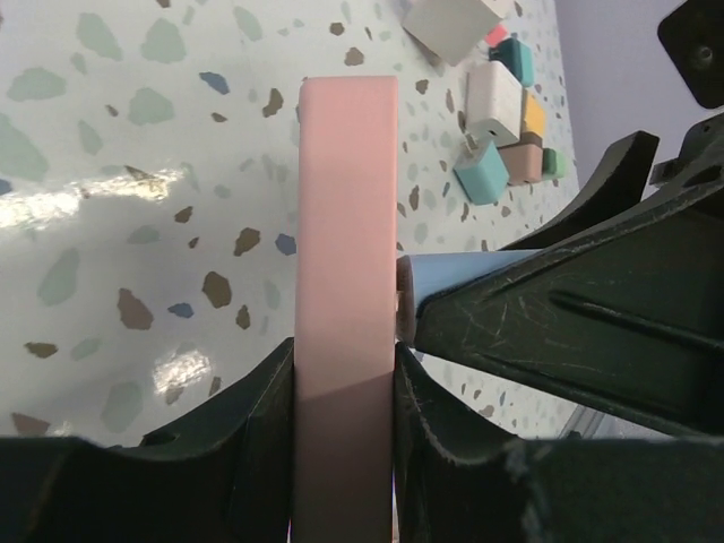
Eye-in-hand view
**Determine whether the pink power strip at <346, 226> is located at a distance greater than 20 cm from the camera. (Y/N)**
N

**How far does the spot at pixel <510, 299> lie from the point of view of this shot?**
Roughly 11.3 cm.

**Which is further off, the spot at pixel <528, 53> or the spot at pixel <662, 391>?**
I think the spot at pixel <528, 53>.

